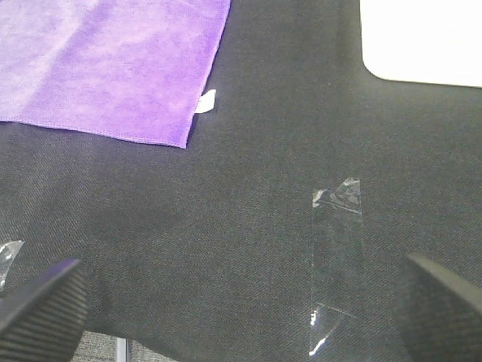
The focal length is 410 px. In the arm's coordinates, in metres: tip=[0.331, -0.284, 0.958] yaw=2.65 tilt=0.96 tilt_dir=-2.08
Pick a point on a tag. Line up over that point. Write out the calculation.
Tag: at (207, 101)
Going straight down, the gripper lands: below the picture
Gap right in the picture ≈ -0.024 m
Gap up in the picture ≈ 0.301 m
Picture right, in the arm's axes = (cos(yaw), sin(yaw)) = (cos(2.65), sin(2.65)) = (-0.882, 0.472)
Picture up, in the arm's axes = (-sin(yaw), cos(yaw)) = (-0.472, -0.882)
Move = gap right * picture right + gap up * picture up = -0.024 * (-0.882, 0.472) + 0.301 * (-0.472, -0.882) = (-0.121, -0.277) m
Target = tip + move = (0.331, -0.284) + (-0.121, -0.277) = (0.210, -0.561) m
Distance to move = sqrt((-0.121)^2 + (-0.277)^2) = 0.302 m
Lined up before the move (within 0.02 m)? 0.302 >= 0.02, so no
